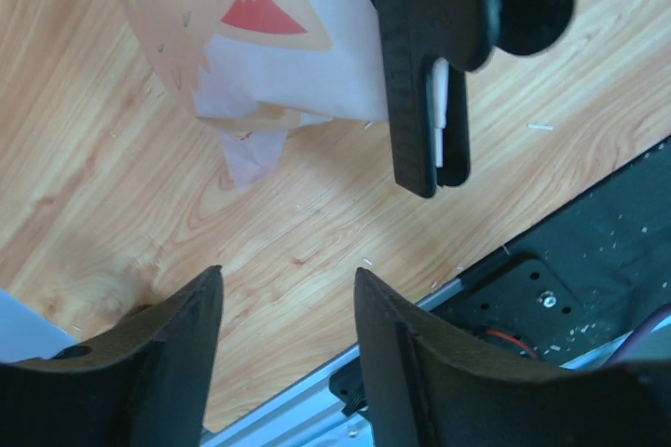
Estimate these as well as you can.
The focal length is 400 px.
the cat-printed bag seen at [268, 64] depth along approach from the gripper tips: 3.0 centimetres
